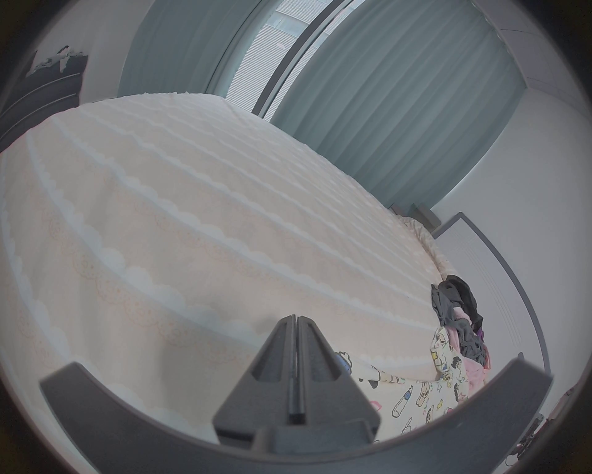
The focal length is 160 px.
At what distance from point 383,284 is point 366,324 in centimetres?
12.7

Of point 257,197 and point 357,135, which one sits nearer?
point 257,197

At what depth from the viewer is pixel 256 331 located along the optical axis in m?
0.115

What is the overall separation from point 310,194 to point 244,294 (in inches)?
11.20

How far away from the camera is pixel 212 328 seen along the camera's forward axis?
0.323 ft

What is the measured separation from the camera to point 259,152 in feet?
1.207

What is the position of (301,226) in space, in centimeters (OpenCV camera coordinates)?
(1.0, -1.7, 25.3)

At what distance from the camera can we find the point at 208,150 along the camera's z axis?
0.251 metres

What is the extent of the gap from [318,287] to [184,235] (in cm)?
15.6

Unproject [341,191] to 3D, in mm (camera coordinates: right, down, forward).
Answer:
(165, -164, 548)

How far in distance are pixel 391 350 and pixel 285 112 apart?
4.327 ft

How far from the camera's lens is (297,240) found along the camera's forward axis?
224 millimetres

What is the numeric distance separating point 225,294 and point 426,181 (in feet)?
5.774

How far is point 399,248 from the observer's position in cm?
53.1

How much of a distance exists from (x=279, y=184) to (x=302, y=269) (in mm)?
190

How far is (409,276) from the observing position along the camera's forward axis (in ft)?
1.335

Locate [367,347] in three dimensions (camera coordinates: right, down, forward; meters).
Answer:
(0.089, 0.135, 0.162)

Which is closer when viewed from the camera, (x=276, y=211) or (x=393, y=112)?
(x=276, y=211)

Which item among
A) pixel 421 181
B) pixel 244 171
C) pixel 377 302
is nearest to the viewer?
pixel 377 302

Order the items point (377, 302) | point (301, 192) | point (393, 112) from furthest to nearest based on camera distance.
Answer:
point (393, 112) > point (301, 192) > point (377, 302)

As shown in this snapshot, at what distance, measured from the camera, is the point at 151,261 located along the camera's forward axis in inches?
3.92

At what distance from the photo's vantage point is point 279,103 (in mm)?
919

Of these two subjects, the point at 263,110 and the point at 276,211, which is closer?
the point at 276,211
